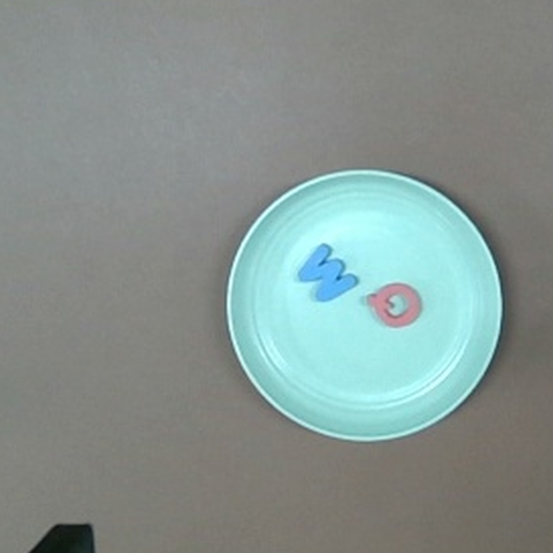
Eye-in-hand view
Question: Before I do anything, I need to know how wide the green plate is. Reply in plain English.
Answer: The green plate measures 7.9 inches across.

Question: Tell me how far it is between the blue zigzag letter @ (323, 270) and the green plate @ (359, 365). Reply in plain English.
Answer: The blue zigzag letter @ (323, 270) and the green plate @ (359, 365) are 3.1 inches apart.

